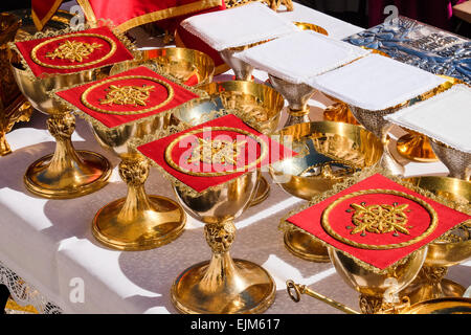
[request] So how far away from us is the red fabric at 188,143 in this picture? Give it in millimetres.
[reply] roughly 1421 mm
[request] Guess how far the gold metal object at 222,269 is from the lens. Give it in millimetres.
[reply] roughly 1459 mm
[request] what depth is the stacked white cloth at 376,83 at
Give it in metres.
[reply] roughly 1.662 m
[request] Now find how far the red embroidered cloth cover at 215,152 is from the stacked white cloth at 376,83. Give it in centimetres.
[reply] roughly 37.4 cm
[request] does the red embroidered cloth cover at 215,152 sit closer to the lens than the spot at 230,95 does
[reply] yep
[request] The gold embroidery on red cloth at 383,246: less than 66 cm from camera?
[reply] nope
